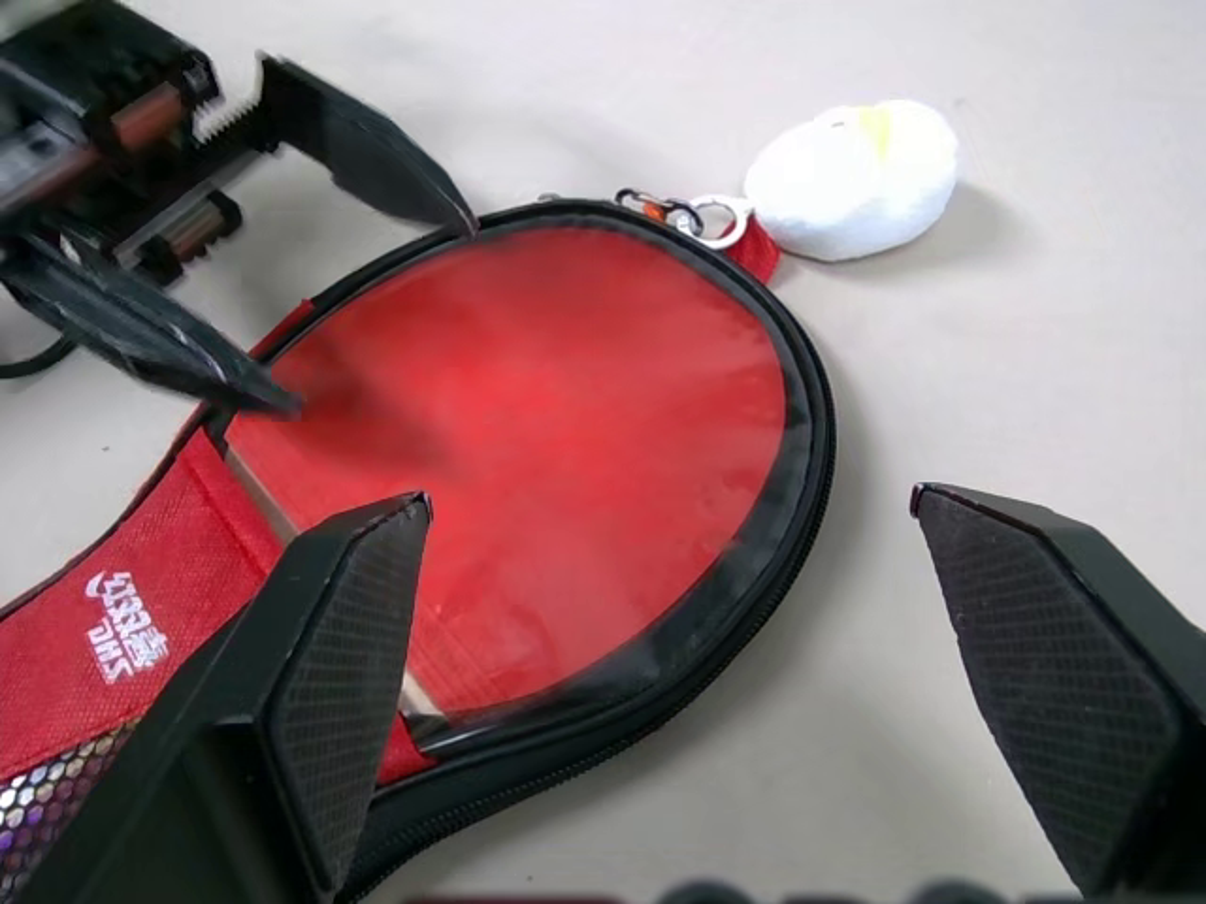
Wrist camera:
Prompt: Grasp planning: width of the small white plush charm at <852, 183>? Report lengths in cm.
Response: 6.1 cm

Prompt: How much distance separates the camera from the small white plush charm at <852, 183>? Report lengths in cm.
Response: 22.0 cm

